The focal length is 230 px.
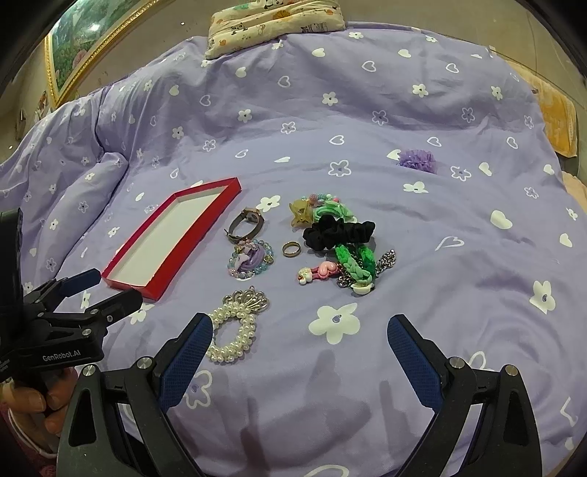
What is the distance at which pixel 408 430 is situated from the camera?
110 millimetres

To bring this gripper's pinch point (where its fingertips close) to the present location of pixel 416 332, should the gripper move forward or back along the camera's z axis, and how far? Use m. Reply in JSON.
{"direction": "back", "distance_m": 0.040}

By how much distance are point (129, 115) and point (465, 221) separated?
40.86 inches

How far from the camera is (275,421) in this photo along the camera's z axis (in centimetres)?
13.5

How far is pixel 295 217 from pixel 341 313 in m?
0.165

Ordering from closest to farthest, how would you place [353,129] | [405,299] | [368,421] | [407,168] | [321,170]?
1. [368,421]
2. [405,299]
3. [407,168]
4. [321,170]
5. [353,129]

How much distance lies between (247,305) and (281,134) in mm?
490

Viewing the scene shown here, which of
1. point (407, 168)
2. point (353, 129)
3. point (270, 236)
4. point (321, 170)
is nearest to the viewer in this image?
point (270, 236)

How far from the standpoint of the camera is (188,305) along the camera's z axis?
9.24 inches

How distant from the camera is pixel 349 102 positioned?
0.483 metres

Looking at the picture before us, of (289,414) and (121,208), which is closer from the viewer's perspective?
(289,414)

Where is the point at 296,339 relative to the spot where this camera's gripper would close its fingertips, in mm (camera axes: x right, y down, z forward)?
(-2, 37, 50)

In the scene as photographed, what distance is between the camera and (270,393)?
0.498 feet

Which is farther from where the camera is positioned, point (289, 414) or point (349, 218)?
point (349, 218)

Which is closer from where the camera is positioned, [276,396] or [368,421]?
[368,421]

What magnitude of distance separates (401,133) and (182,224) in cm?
53.8

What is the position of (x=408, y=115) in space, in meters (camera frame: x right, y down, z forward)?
(0.272, -0.338, 0.435)

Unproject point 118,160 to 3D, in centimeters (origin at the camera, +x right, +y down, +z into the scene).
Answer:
(-74.2, -37.9, 65.4)

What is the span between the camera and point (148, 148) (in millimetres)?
631

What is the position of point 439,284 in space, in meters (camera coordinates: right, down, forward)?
(0.134, 0.031, 0.183)

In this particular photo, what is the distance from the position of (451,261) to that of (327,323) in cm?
14.0

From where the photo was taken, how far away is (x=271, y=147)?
520 millimetres

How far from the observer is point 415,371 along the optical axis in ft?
0.253

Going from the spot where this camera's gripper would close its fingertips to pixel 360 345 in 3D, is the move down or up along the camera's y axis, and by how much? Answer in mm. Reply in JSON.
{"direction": "down", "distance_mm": 38}

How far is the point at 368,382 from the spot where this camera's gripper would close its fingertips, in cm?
8.2

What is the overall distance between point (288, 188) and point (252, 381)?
316mm

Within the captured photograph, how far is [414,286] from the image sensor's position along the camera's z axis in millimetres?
186
